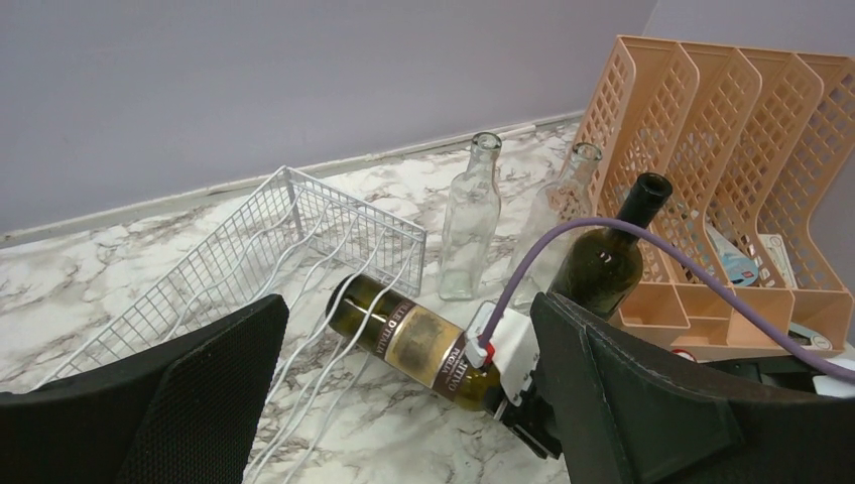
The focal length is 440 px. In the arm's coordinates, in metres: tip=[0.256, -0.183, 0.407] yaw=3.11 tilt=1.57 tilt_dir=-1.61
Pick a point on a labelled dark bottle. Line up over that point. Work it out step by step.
Labelled dark bottle: at (598, 277)
Spot straight below the gripper: below the picture
Gap right in the picture ≈ 0.188 m
Gap up in the picture ≈ 0.162 m
Picture right, in the arm's axes = (cos(yaw), sin(yaw)) = (cos(3.11), sin(3.11)) = (-1.000, 0.032)
Picture up, in the arm's axes = (-sin(yaw), cos(yaw)) = (-0.032, -1.000)
Move = gap right × picture right + gap up × picture up = 0.188 × (-1.000, 0.032) + 0.162 × (-0.032, -1.000) = (-0.193, -0.156) m
Target = tip + move = (0.256, -0.183) + (-0.193, -0.156) = (0.063, -0.339) m
Distance to move = √((-0.193)² + (-0.156)²) = 0.248 m
Lined up before moving (within 0.02 m)? 0.248 ≥ 0.02, so no
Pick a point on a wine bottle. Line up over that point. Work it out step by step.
Wine bottle: at (407, 337)
Spot straight below the gripper: below the picture
Gap right in the picture ≈ 0.011 m
Gap up in the picture ≈ 0.134 m
Picture right, in the arm's axes = (cos(yaw), sin(yaw)) = (cos(3.11), sin(3.11)) = (-1.000, 0.032)
Picture up, in the arm's axes = (-sin(yaw), cos(yaw)) = (-0.032, -1.000)
Move = gap right × picture right + gap up × picture up = 0.011 × (-1.000, 0.032) + 0.134 × (-0.032, -1.000) = (-0.015, -0.134) m
Target = tip + move = (0.256, -0.183) + (-0.015, -0.134) = (0.241, -0.317) m
Distance to move = √((-0.015)² + (-0.134)²) = 0.135 m
Lined up before moving (within 0.02 m)? 0.135 ≥ 0.02, so no
